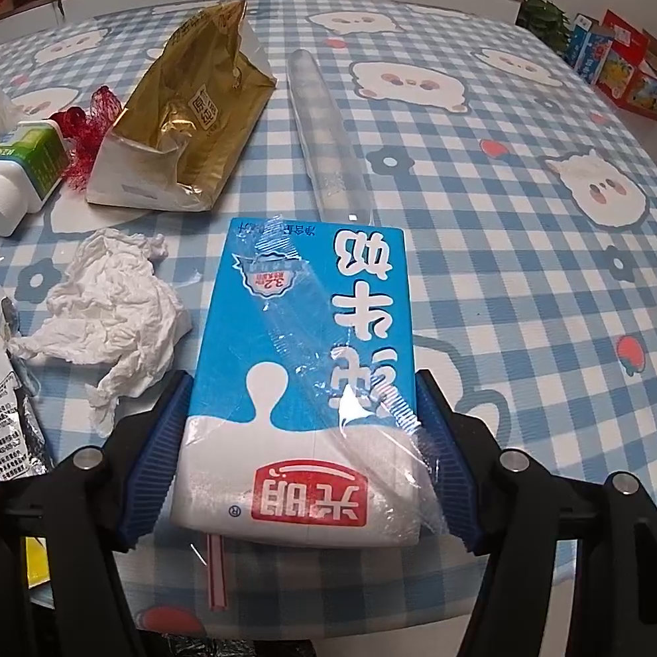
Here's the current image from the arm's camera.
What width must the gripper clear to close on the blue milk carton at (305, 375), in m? 0.064
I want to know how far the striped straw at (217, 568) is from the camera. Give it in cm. 8.5
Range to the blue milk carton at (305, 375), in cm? 11.2
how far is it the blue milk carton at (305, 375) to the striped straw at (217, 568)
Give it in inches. 2.4
